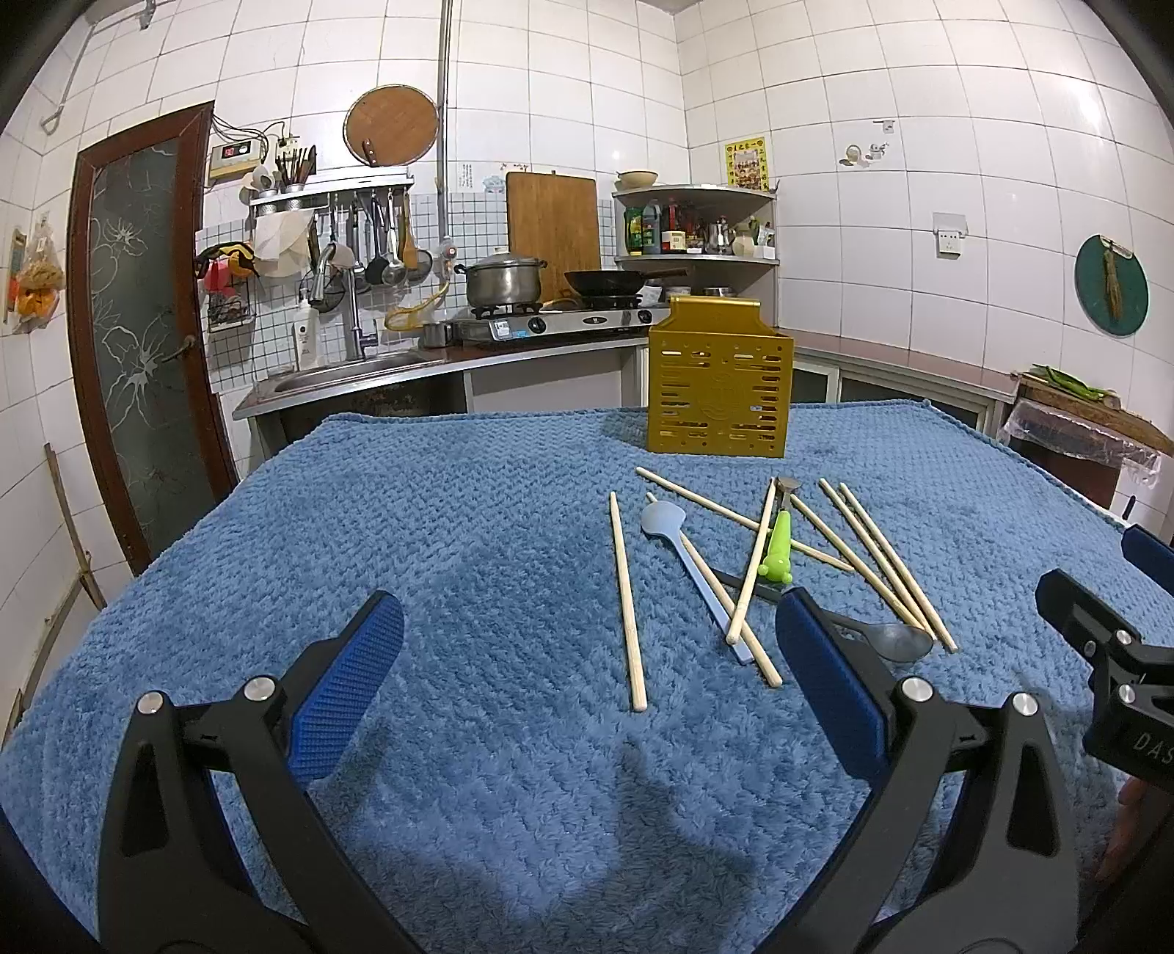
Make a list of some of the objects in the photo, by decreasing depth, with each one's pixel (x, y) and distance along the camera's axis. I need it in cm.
wooden cutting board: [552, 219]; 168.4 cm
black frying pan: [599, 283]; 151.8 cm
steel cooking pot: [438, 335]; 148.5 cm
steel cooking pot: [505, 278]; 129.9 cm
gas stove: [496, 328]; 121.2 cm
round wooden board: [400, 123]; 120.3 cm
yellow utensil holder: [720, 381]; 44.0 cm
green handled peeler: [775, 566]; 26.0 cm
dark gray ladle: [897, 642]; 18.6 cm
wooden chopstick: [639, 698]; 18.5 cm

